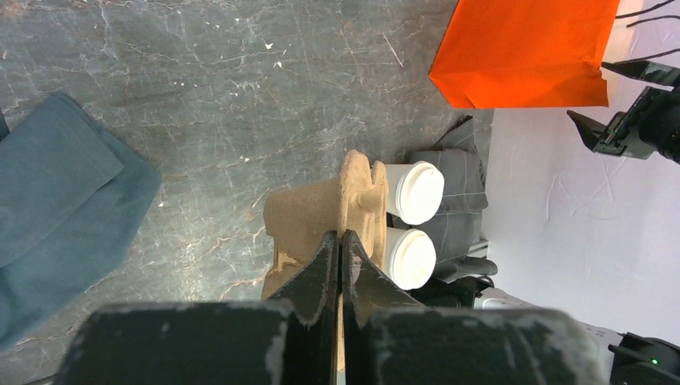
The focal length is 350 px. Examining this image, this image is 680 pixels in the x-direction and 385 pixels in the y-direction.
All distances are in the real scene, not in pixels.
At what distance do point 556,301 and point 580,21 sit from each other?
0.601 metres

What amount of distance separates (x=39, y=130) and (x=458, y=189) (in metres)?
0.617

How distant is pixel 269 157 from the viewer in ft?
1.489

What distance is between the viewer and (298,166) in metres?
0.487

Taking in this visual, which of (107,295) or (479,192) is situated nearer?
(107,295)

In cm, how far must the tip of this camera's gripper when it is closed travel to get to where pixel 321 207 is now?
1.9

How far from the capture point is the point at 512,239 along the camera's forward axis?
0.858 metres

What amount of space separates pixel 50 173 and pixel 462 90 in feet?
1.996

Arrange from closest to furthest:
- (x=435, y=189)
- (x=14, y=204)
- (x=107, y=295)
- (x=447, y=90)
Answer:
(x=14, y=204)
(x=107, y=295)
(x=435, y=189)
(x=447, y=90)

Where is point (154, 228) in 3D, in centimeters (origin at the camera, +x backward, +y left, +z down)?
(-37.6, 20.8, 3.8)

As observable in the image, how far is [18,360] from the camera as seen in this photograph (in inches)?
12.49

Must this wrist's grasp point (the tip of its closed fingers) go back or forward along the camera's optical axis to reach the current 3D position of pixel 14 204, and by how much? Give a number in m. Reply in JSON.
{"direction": "forward", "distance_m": 0.123}

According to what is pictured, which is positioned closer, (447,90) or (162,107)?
(162,107)

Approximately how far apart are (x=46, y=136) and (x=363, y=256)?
0.322 metres

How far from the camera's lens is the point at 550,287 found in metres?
0.801

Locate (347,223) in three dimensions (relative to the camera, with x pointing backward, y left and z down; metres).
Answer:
(-0.154, -0.001, 0.013)

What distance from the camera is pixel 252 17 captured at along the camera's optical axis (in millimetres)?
410

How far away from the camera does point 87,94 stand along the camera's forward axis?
0.320m

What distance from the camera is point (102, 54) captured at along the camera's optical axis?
32.2cm

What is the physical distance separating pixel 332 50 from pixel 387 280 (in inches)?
18.15

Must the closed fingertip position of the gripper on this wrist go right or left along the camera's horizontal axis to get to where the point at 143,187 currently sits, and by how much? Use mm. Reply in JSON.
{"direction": "left", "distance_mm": 207}

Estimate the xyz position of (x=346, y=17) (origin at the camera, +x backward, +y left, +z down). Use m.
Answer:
(-0.499, -0.001, -0.255)

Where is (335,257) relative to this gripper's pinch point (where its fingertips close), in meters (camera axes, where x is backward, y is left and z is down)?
(0.037, 0.001, 0.002)

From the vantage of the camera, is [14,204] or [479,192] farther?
[479,192]

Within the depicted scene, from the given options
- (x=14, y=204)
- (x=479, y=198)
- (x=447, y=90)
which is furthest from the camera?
(x=479, y=198)

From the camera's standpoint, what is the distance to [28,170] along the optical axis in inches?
11.02

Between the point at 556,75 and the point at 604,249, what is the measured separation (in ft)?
1.394
